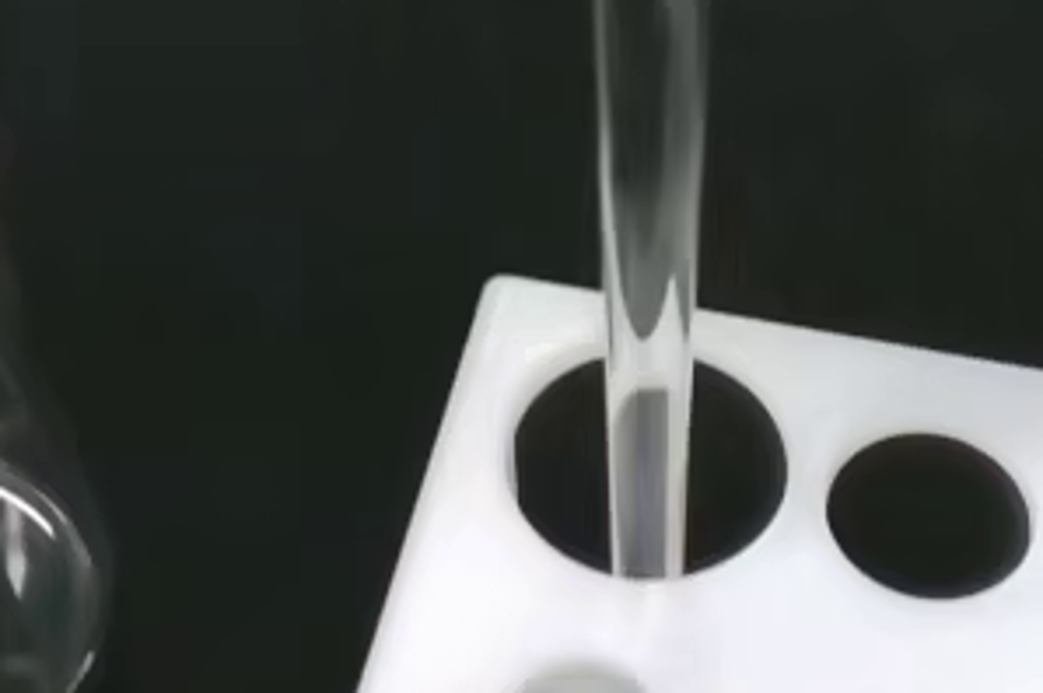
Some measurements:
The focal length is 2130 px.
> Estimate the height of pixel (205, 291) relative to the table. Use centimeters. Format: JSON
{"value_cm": 0.0}
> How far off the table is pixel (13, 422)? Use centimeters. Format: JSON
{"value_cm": 5.9}
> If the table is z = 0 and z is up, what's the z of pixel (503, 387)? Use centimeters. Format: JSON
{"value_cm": 8.6}
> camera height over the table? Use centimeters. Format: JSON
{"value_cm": 28.7}
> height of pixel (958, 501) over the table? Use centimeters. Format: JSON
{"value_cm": 7.7}
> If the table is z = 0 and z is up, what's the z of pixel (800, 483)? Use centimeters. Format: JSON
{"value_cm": 8.6}
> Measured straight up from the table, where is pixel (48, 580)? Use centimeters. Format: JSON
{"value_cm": 2.7}
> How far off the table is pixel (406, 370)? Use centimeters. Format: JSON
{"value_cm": 0.0}
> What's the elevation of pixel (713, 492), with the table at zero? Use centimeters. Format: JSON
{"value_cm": 7.6}
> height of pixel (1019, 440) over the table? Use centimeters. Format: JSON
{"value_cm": 8.5}
